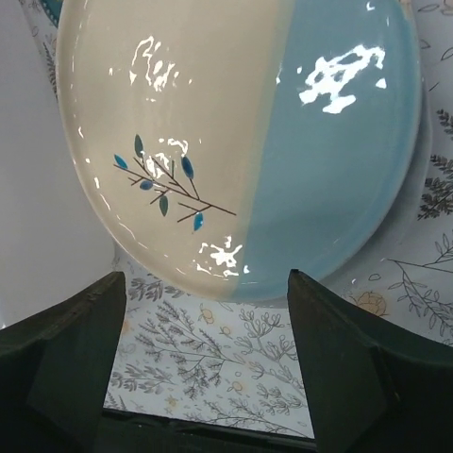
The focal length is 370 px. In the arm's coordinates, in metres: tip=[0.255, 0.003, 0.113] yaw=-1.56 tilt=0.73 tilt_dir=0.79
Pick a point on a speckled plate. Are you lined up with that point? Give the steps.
Speckled plate: at (242, 131)
Spot straight below the gripper: (264, 234)
Error right in the picture ≈ -0.015 m
Error up in the picture ≈ 0.051 m
Picture right, in the arm's axes = (cos(yaw), sin(yaw)) = (cos(-1.56), sin(-1.56)) = (0.011, -1.000)
Picture up, in the arm's axes = (-sin(yaw), cos(yaw)) = (1.000, 0.011)
Move = error right × picture right + error up × picture up = -0.015 × (0.011, -1.000) + 0.051 × (1.000, 0.011) = (0.051, 0.016) m
Goal = tip + move = (0.255, 0.003) + (0.051, 0.016) = (0.306, 0.019) m
Distance to move = √(0.051² + 0.016²) = 0.053 m
Lined up (within 0.02 m)? 0.053 ≥ 0.02, so no
